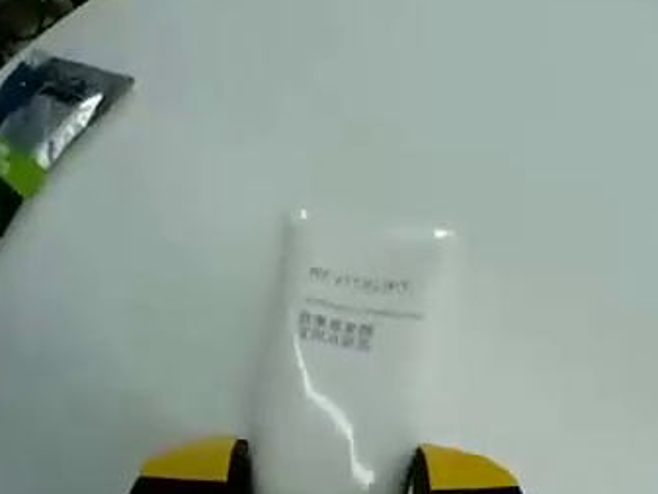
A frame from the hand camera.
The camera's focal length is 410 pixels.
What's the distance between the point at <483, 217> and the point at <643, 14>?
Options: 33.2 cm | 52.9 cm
33.2 cm

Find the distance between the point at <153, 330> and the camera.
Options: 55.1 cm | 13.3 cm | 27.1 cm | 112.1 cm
13.3 cm

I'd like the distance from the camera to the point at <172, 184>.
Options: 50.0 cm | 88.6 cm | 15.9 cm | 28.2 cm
15.9 cm

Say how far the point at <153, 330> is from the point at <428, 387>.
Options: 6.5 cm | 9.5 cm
9.5 cm

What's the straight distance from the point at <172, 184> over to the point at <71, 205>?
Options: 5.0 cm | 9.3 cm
5.0 cm

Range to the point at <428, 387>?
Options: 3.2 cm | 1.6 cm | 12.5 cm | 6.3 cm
12.5 cm

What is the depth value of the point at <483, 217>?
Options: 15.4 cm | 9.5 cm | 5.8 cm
15.4 cm

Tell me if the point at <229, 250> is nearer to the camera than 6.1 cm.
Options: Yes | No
No

